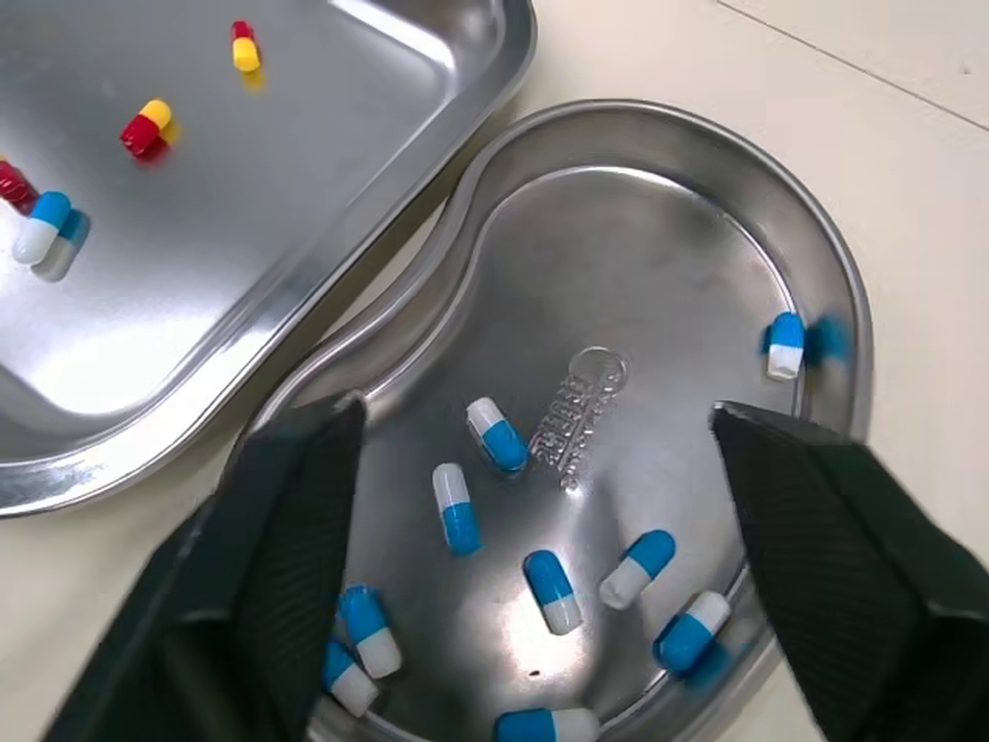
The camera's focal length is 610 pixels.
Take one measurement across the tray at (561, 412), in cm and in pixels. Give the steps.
True size ≈ 15.0 cm
Opposite edges: (561, 107), (561, 705)
Size in pixels = 705 - 107 = 598 px
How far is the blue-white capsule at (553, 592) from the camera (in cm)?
12.9
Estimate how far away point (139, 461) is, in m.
0.124
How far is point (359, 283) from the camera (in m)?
0.153
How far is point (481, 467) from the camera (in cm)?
14.9
